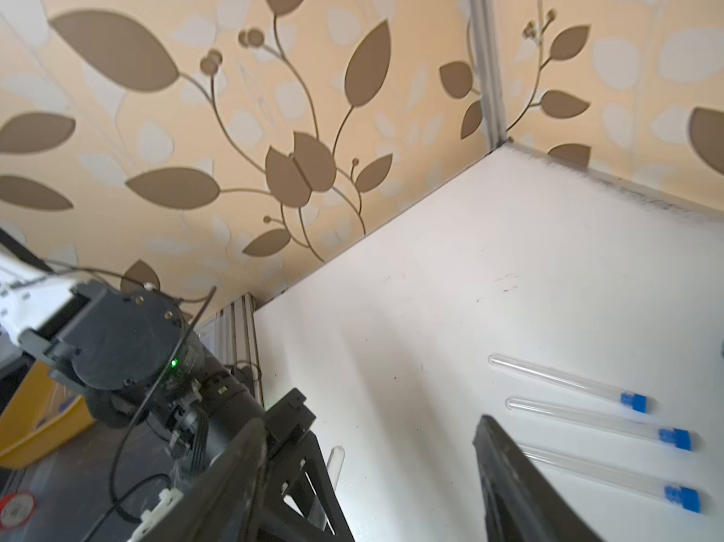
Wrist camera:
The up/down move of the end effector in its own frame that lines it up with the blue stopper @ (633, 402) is 18.0 cm down.
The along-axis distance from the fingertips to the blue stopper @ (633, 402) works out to 16.8 cm.
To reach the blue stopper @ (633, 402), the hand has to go right.
